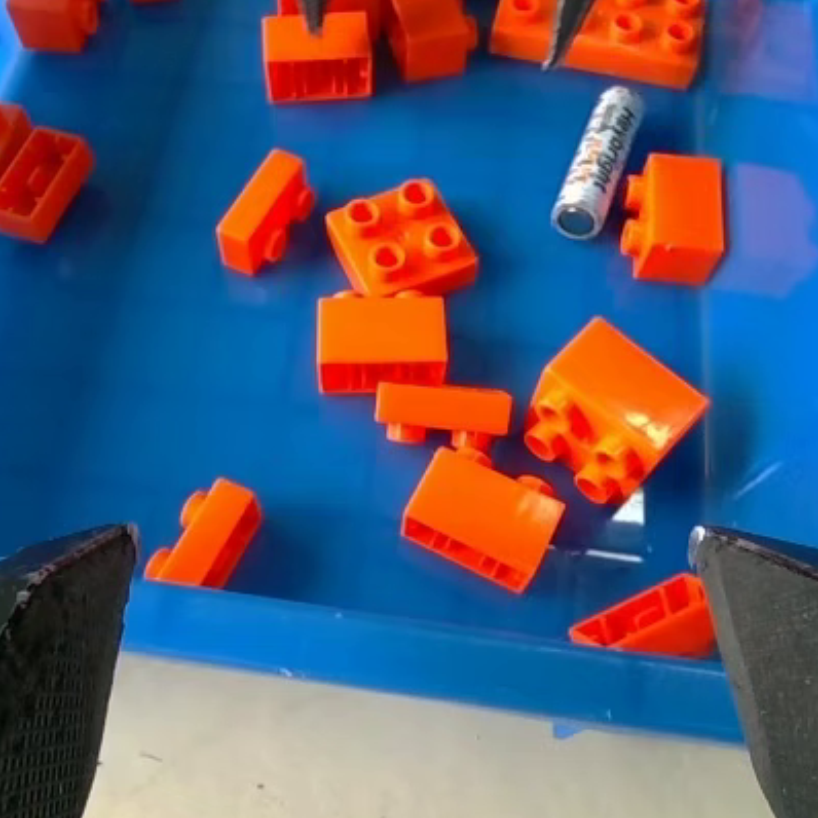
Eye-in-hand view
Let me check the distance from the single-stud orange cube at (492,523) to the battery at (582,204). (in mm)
Around 90 mm.
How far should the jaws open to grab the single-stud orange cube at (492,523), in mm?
29 mm wide.
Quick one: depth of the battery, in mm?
203 mm or so.
